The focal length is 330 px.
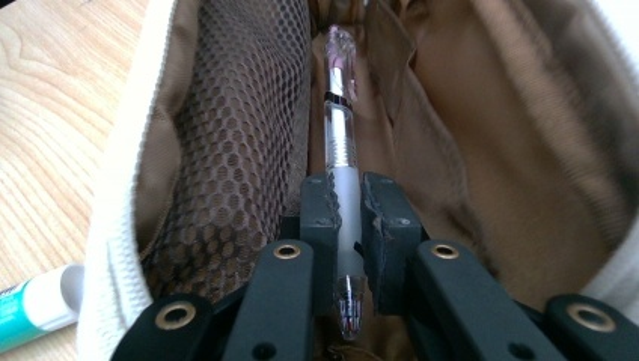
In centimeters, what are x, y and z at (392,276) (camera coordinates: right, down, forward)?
(1.7, 2.2, 7.6)

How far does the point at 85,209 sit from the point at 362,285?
0.171 m

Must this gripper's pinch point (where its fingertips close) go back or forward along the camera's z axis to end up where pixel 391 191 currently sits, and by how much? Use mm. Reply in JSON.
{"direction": "back", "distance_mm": 24}

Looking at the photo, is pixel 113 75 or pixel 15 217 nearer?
pixel 15 217

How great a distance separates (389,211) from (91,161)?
7.78 inches

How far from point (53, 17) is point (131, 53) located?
11.0cm

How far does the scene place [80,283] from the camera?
0.484ft

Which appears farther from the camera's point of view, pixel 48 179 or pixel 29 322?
pixel 48 179

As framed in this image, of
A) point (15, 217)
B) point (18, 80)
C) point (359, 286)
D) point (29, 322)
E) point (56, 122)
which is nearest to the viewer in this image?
point (359, 286)

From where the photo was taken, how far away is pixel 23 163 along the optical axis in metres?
0.204

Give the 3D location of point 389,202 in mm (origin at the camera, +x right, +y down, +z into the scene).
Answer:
(18, 6, 83)

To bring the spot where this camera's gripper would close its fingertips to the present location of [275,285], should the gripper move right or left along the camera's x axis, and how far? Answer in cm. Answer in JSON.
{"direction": "left", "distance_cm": 1.7}

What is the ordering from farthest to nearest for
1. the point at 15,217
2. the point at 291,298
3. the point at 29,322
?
the point at 15,217 → the point at 29,322 → the point at 291,298

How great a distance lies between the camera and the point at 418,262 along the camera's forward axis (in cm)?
6.8

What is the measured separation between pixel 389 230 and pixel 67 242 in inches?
7.12

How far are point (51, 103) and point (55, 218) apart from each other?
0.100 meters

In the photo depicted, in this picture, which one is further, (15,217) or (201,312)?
(15,217)

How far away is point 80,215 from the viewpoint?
0.180 m

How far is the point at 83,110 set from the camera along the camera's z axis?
0.728 feet

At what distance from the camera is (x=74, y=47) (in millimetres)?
261

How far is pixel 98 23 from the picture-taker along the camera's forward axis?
0.274 meters

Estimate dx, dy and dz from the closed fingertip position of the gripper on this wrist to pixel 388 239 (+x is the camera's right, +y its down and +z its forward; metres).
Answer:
(0.007, 0.007, -0.039)

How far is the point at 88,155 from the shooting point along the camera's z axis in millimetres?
201

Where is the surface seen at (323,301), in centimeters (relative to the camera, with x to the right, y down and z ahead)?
(0.1, 2.9, 7.9)

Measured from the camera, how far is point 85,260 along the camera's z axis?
0.548 feet

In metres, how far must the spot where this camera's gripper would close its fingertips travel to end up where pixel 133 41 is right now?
0.241
